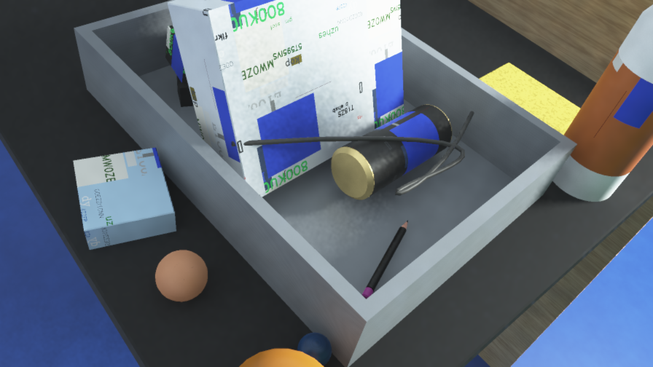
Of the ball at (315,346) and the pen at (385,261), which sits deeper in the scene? pen
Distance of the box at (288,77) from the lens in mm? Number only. 462
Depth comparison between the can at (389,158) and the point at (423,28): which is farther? point at (423,28)
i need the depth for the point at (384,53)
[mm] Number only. 538
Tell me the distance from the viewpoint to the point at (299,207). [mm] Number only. 513
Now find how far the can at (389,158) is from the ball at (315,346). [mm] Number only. 187
